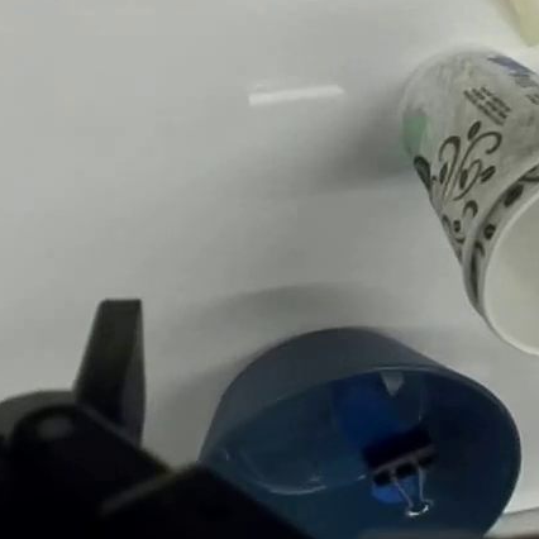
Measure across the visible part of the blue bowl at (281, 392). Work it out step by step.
Physical size ≈ 16.2 cm
Opposite edges: (234, 377), (501, 513)
Apparent size = √((501 - 234)² + (513 - 377)²) = 300 px
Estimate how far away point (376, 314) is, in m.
0.48
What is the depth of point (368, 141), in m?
0.43
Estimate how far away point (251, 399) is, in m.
0.43
